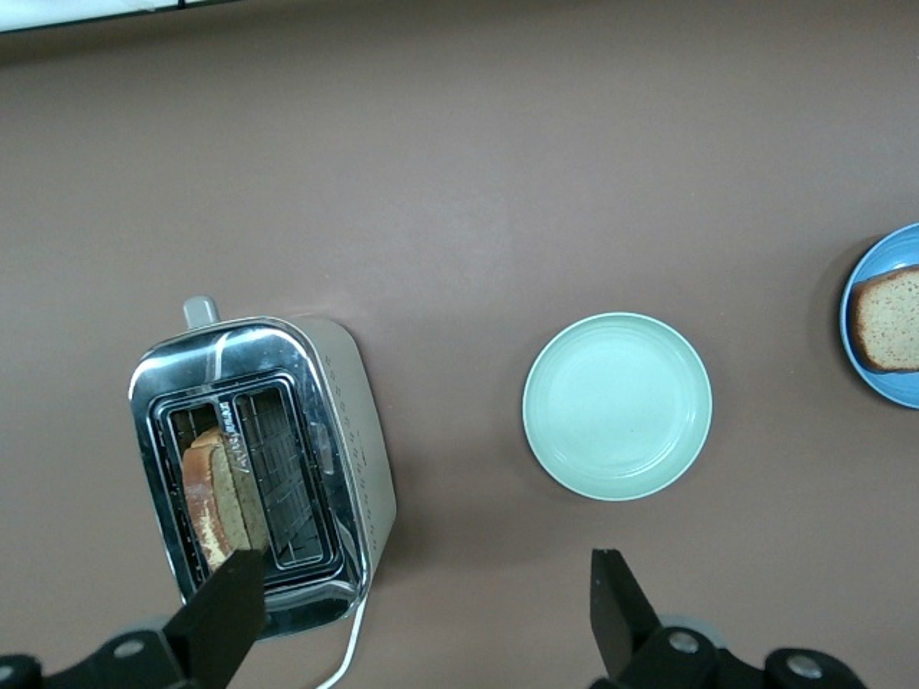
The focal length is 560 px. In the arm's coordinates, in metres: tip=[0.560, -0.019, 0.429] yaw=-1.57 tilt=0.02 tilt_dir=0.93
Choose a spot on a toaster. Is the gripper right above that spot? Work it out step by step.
Toaster: pixel (273, 461)
Going straight down, the gripper lands at: (461, 377)
Offset right in the image ≈ -0.155 m
Offset up in the image ≈ -0.050 m
Image right, in the arm's axes = (cos(yaw), sin(yaw)) = (cos(-1.57), sin(-1.57)) = (0.001, -1.000)
Image up, in the arm's axes = (-sin(yaw), cos(yaw)) = (1.000, 0.001)
Move = offset right * image right + offset up * image up = -0.155 * (0.001, -1.000) + (-0.050) * (1.000, 0.001) = (-0.050, 0.155) m
Target = tip + move = (0.560, -0.019) + (-0.050, 0.155) = (0.510, 0.136) m
Distance to move = sqrt((-0.050)^2 + 0.155^2) = 0.163 m
Lined up (within 0.02 m)? 0.163 >= 0.02, so no
